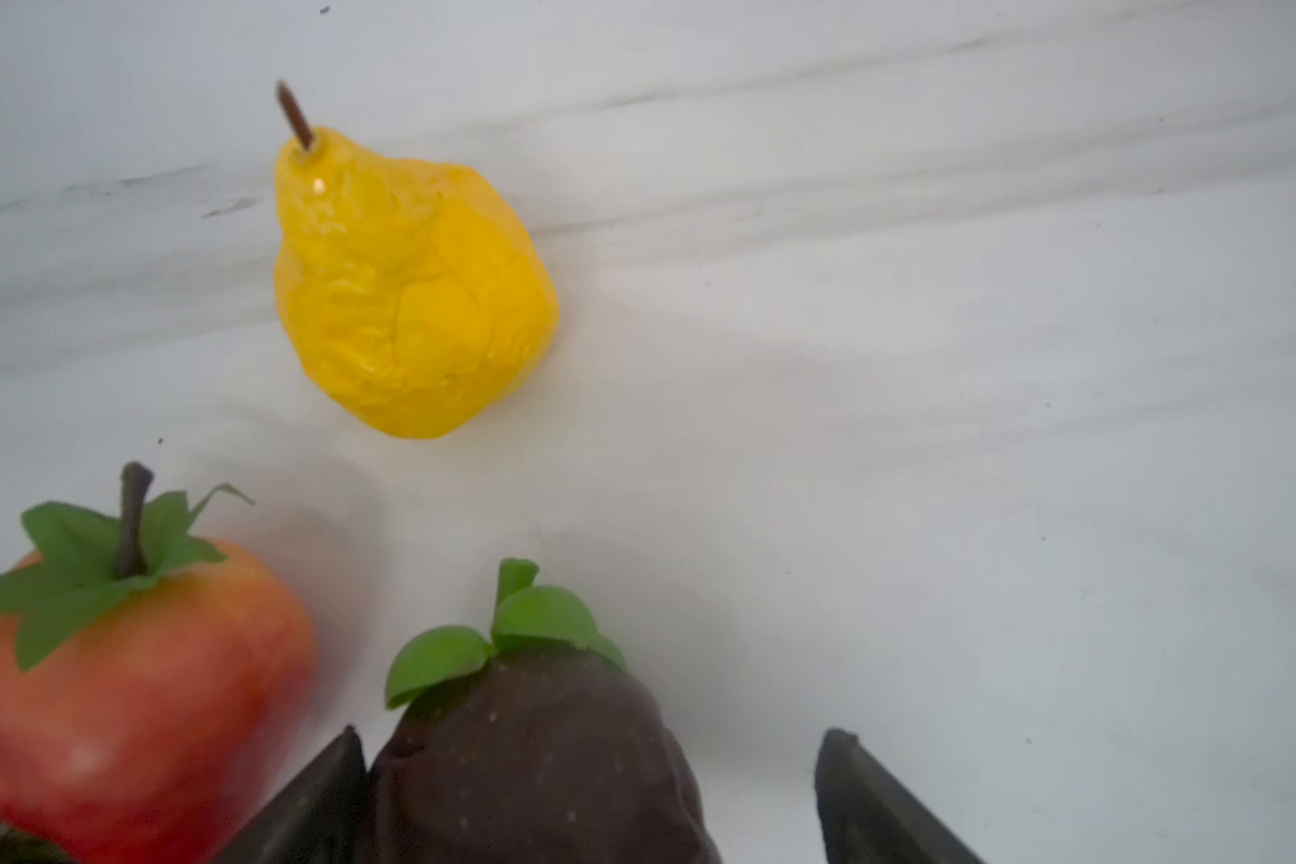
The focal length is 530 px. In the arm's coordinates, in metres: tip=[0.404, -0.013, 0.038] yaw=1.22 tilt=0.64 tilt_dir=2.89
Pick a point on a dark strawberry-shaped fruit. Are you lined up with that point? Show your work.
Dark strawberry-shaped fruit: pixel (541, 805)
Going straight down, the gripper lands at: (595, 762)
Gap right in the image ≈ -0.005 m
Gap up in the image ≈ 0.004 m
Image right, in the arm's axes = (cos(yaw), sin(yaw)) = (cos(1.22), sin(1.22)) = (0.344, 0.939)
Image up, in the arm's axes = (-sin(yaw), cos(yaw)) = (-0.939, 0.344)
Move = gap right · image right + gap up · image up = -0.005 · (0.344, 0.939) + 0.004 · (-0.939, 0.344) = (-0.005, -0.003) m
Target = tip + move = (0.404, -0.013) + (-0.005, -0.003) = (0.399, -0.016) m
Length of the move = √((-0.005)² + (-0.003)²) = 0.006 m
Lined up (within 0.02 m)? 0.006 < 0.02, so yes
